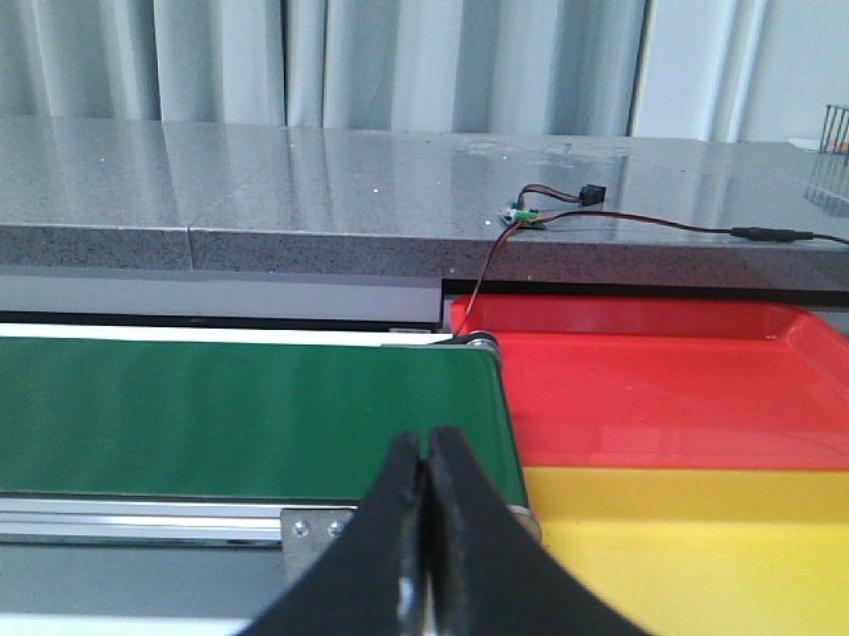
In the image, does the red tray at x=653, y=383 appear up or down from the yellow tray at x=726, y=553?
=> Up.
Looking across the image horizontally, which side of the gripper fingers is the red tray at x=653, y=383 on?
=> Right.
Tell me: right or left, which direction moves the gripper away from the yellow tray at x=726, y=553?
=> Left.
